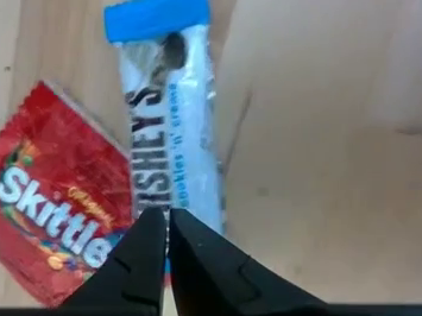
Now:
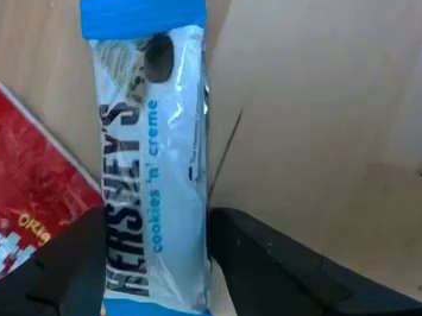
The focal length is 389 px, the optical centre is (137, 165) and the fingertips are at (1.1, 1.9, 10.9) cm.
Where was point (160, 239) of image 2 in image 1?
[186, 195]
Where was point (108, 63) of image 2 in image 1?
[133, 57]
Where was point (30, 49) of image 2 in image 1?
[70, 49]
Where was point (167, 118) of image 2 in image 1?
[184, 96]
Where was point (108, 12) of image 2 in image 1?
[128, 19]
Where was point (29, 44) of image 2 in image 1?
[69, 46]
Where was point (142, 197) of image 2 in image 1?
[168, 162]
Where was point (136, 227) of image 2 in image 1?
[164, 188]
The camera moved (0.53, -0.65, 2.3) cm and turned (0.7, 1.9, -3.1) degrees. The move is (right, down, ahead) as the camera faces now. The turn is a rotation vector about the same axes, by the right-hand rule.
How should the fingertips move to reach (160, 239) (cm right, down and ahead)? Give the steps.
In image 1: (186, 195)
Lens distortion: small
With the camera's turn undone = (186, 195) rotated by (-0.7, -1.9, 3.1) degrees = (171, 202)
Disparity in y = 202 - 239 = -37 px
Pixels from centre = 202 - 165 = 37 px
Depth = (focal length * move down - pixels from centre * move ahead) / disparity = (389 * (-0.65) - 37 * 2.3) / (-37) = (-252.85 - 85.1) / (-37) = -337.95 / (-37) = 9.1 cm
Right of the camera = (x - centre x) * depth / focal length = (160 - 137) * 9.1 / 389 = 0.5 cm
Down from the camera = (y - centre y) * depth / focal length = (239 - 165) * 9.1 / 389 = 1.7 cm
From the fingertips = (right, down, depth) - fingertips = (0.5, 1.7, 9.1) - (1.1, 1.9, 10.9) = (-0.6, -0.2, -1.8) cm
Between the fingers? yes
